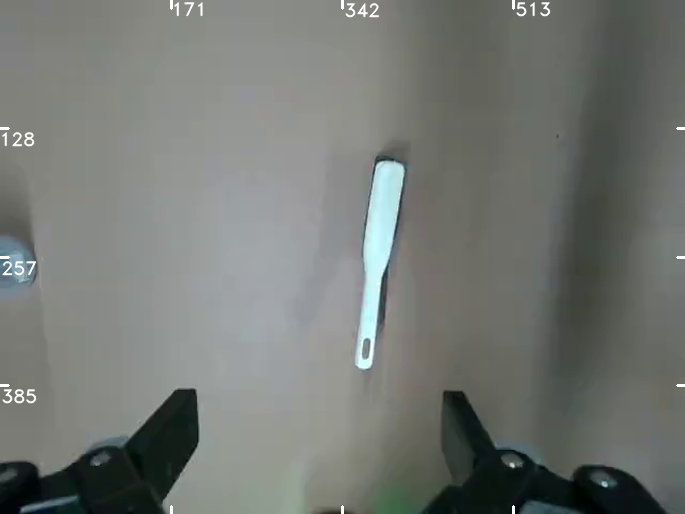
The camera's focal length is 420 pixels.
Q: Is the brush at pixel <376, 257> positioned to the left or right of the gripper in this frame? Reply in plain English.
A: That's right.
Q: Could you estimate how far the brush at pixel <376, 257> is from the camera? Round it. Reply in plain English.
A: Somewhere near 55cm.
